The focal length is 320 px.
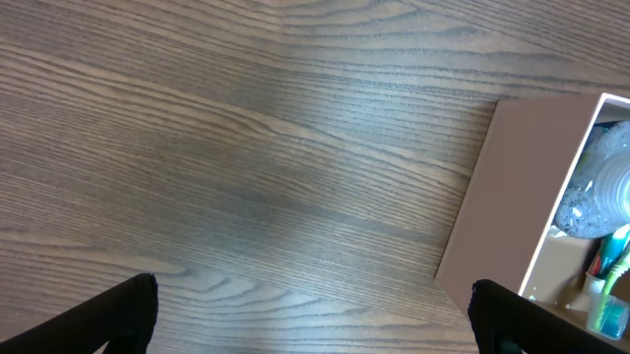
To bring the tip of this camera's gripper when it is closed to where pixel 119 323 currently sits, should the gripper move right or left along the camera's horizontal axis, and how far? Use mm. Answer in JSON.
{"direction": "left", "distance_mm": 47}

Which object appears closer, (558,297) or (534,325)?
(534,325)

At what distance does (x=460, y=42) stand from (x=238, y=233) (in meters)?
0.26

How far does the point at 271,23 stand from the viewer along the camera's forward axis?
0.27m

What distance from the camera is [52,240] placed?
29.4cm

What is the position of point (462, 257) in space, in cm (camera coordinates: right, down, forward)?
(12.9, 7.0, 28.2)

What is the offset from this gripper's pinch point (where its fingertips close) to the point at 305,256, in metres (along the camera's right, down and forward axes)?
(-0.010, 0.042, 0.214)

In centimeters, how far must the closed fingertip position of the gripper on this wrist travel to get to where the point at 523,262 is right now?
18.5

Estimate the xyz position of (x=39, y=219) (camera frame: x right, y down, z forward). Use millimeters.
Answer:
(-253, 38, 289)

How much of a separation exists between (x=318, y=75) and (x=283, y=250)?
6.47 inches

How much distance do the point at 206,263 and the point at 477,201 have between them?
25.7 centimetres

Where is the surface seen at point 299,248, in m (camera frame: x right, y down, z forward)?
(-0.016, 0.067, 0.307)

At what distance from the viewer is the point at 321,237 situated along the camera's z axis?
1.004ft

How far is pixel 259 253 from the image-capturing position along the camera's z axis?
306mm

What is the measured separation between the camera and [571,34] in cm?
28.0

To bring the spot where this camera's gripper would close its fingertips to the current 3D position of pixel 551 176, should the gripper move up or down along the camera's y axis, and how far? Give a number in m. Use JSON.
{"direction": "up", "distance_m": 0.035}

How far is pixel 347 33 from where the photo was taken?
27.1cm

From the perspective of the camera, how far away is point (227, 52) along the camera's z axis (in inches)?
10.60

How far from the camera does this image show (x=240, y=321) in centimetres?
31.9

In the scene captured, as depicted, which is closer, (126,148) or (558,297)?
(126,148)

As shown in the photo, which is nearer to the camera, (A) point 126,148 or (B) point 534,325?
(B) point 534,325

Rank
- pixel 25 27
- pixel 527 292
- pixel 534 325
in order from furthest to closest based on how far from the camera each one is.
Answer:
pixel 527 292
pixel 25 27
pixel 534 325

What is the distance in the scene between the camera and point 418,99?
0.28 metres

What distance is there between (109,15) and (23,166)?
15.4cm

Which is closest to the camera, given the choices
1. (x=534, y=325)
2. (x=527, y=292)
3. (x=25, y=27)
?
(x=534, y=325)

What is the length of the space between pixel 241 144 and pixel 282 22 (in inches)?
4.28

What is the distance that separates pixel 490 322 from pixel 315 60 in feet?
0.79
